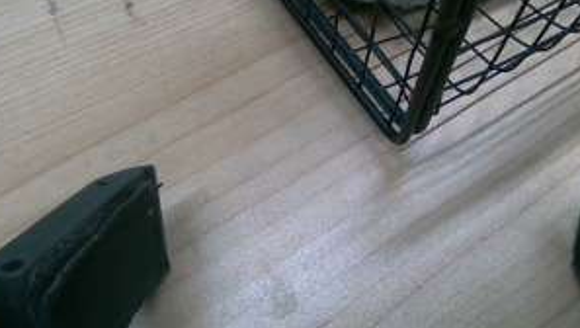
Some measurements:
quick q: the surface at (307, 163) under 5.4 centimeters from the cam? True or false?
False
For the surface at (346, 57) and the surface at (204, 299), which is farther from the camera? Answer in a sentence.
I think the surface at (346, 57).
What depth would a depth sensor at the camera report for the surface at (166, 274)? Answer in a sentence.
It's roughly 9.9 centimeters from the lens.
